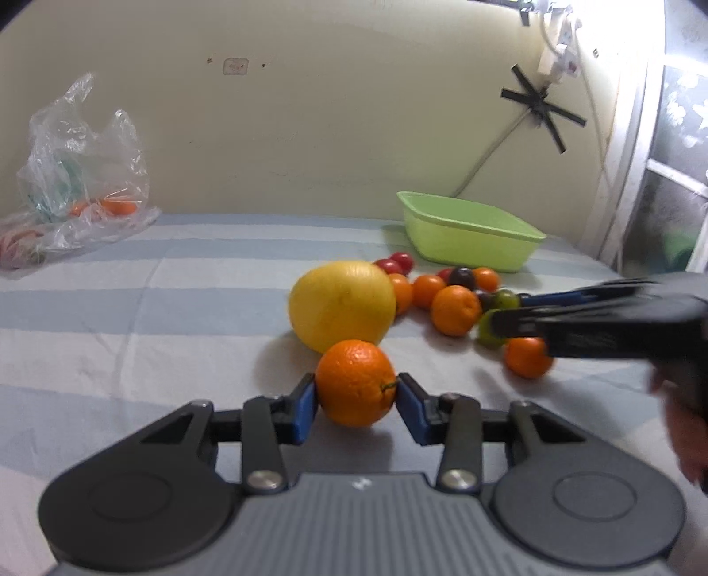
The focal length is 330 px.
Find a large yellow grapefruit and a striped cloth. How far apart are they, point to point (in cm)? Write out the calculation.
Large yellow grapefruit: at (342, 305), depth ≈ 18.8 cm
Striped cloth: at (155, 310), depth ≈ 22.7 cm
Gap across the image ≈ 15.4 cm
Depth gap = 22.7 - 18.8 = 3.9 cm
Straight-line distance = sqrt(gap across the image^2 + depth gap^2) = sqrt(15.4^2 + 3.9^2) = 15.9 cm
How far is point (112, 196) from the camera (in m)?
0.34
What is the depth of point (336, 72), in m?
0.39
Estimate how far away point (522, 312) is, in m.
0.19
